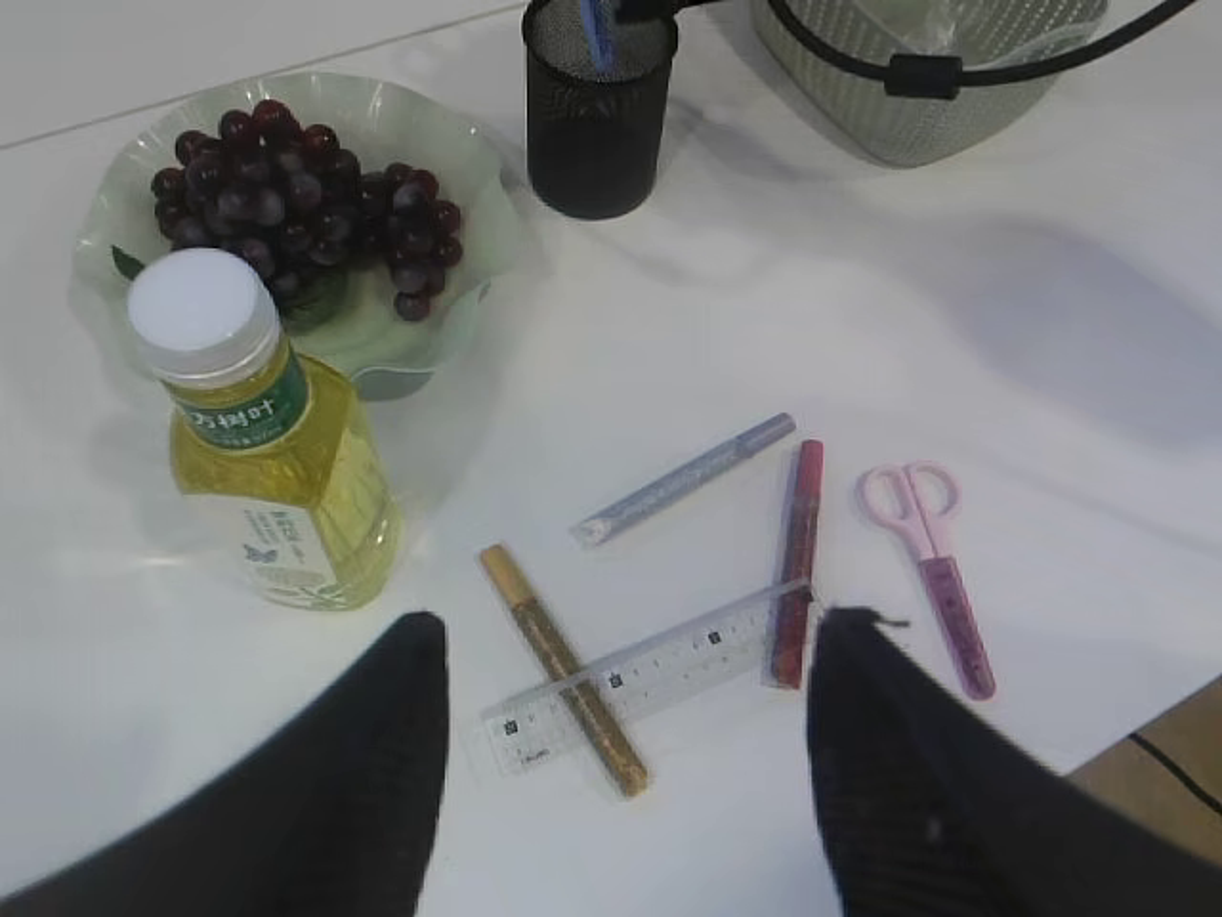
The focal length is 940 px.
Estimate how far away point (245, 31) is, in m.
0.626
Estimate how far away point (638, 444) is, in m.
0.494
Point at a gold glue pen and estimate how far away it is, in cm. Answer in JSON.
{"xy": [566, 669], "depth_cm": 43.0}
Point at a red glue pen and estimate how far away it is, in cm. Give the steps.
Pixel: (795, 562)
Edges: (782, 686), (813, 439)
Span in pixels = √((813 − 782)² + (686 − 439)²) = 249 px
True span ≈ 12.8 cm
Distance = focal length × true span ÷ span in pixels = 940 × 12.8 ÷ 249 = 48.3 cm
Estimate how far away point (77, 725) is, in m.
0.411
